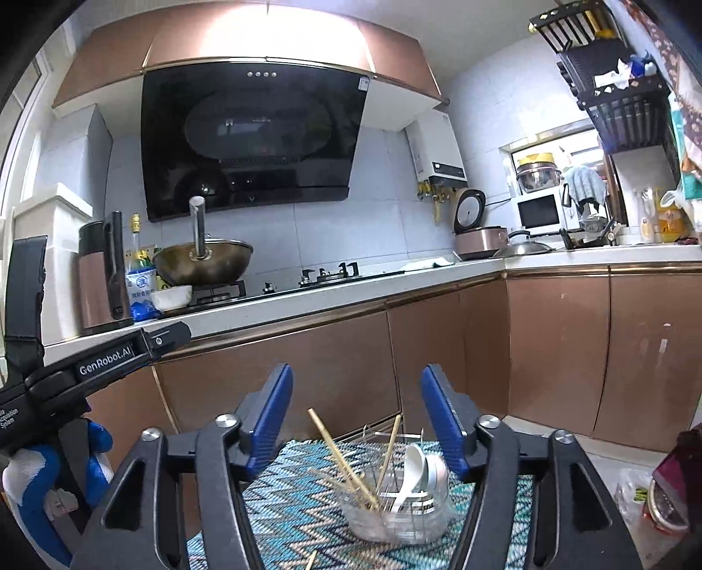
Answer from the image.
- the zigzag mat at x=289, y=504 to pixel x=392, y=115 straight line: 1.633 metres.
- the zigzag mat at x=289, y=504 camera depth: 0.361 metres.
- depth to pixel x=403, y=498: 0.257 metres.
